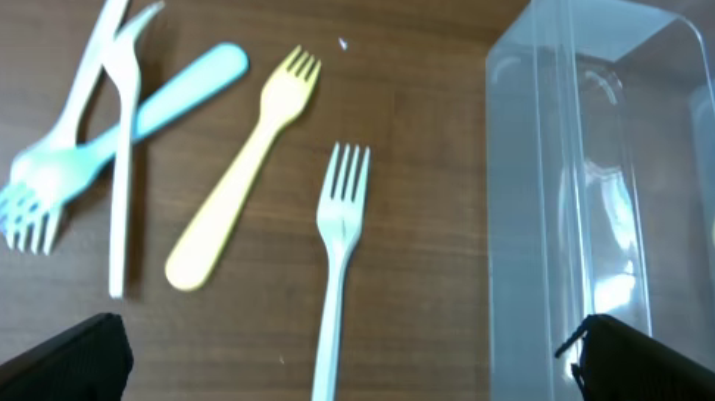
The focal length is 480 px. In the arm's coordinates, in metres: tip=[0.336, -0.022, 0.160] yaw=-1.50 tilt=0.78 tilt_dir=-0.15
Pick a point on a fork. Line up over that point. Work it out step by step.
Fork: at (289, 87)
Spot straight below the gripper: (284, 324)
Error right in the picture ≈ -0.005 m
Error up in the picture ≈ 0.139 m
Picture right, in the arm's axes = (cos(yaw), sin(yaw)) = (cos(-1.50), sin(-1.50)) = (0.071, -0.997)
Picture up, in the arm's axes = (-sin(yaw), cos(yaw)) = (0.997, 0.071)
Move = error right × picture right + error up × picture up = -0.005 × (0.071, -0.997) + 0.139 × (0.997, 0.071) = (0.138, 0.015) m
New position = tip + move = (0.336, -0.022) + (0.138, 0.015) = (0.474, -0.007) m
Distance to move = √(0.138² + 0.015²) = 0.139 m
Lined up to begin with (within 0.02 m)? 0.139 ≥ 0.02, so no
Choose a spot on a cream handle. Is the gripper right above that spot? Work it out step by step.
Cream handle: at (197, 248)
Spot straight below the gripper: (284, 324)
Error right in the picture ≈ -0.048 m
Error up in the picture ≈ 0.039 m
Picture right, in the arm's axes = (cos(yaw), sin(yaw)) = (cos(-1.50), sin(-1.50)) = (0.071, -0.997)
Picture up, in the arm's axes = (-sin(yaw), cos(yaw)) = (0.997, 0.071)
Move = error right × picture right + error up × picture up = -0.048 × (0.071, -0.997) + 0.039 × (0.997, 0.071) = (0.035, 0.051) m
New position = tip + move = (0.336, -0.022) + (0.035, 0.051) = (0.371, 0.029) m
Distance to move = √(0.035² + 0.051²) = 0.062 m
Lined up (within 0.02 m)? 0.062 ≥ 0.02, so no
